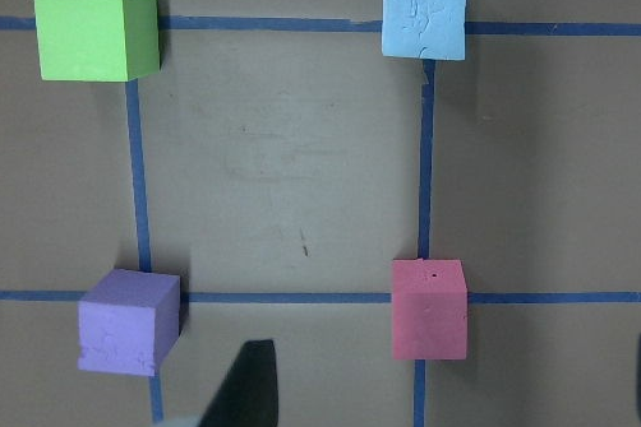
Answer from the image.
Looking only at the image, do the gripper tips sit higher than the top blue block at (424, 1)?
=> No.
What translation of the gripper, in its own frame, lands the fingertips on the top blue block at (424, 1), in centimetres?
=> Go 0.2 cm left, 12.3 cm up and 26.7 cm forward.
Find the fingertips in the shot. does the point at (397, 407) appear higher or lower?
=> In the shot, the point at (397, 407) appears lower than the fingertips.
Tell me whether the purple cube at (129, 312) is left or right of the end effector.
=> From what I can see, left.
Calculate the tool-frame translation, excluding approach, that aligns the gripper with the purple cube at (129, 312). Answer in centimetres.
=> The in-plane displacement from the gripper axis to the purple cube at (129, 312) amounts to 22.8 cm left and 11.1 cm down.
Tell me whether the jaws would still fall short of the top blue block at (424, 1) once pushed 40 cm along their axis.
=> No.
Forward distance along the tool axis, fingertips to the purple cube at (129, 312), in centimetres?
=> Around 28.3 cm forward.
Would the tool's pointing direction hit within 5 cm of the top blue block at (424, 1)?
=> No.
